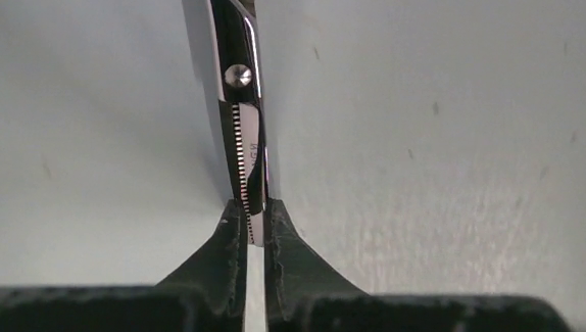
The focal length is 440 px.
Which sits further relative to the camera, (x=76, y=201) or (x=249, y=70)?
(x=76, y=201)

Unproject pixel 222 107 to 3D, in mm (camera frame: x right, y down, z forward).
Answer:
(-20, -16, 121)

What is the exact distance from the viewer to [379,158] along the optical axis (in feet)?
0.479

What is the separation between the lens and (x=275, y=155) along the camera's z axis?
0.455 ft

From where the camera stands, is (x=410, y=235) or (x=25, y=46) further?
(x=410, y=235)

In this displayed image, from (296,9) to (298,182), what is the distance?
0.057 m

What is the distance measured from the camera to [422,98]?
0.441ft

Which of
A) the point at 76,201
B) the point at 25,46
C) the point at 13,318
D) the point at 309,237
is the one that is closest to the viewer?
the point at 13,318

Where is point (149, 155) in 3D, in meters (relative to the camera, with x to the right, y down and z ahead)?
(-0.044, -0.003, 0.131)

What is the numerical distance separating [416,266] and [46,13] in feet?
0.514

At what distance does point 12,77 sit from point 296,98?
7.7 centimetres

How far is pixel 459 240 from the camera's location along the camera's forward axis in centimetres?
17.7

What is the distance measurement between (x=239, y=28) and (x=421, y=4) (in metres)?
0.048

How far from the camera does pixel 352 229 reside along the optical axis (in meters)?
0.164

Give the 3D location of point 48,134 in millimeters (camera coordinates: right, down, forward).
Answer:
(-71, -9, 122)

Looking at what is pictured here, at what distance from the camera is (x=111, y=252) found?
0.503ft

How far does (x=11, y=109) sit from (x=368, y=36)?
100mm

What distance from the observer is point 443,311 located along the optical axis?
33 mm

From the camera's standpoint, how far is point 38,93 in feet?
0.374

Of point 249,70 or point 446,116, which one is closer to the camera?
point 249,70

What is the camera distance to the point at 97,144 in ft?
0.415

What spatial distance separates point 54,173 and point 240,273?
78 mm

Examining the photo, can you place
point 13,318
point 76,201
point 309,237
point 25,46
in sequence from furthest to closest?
1. point 309,237
2. point 76,201
3. point 25,46
4. point 13,318
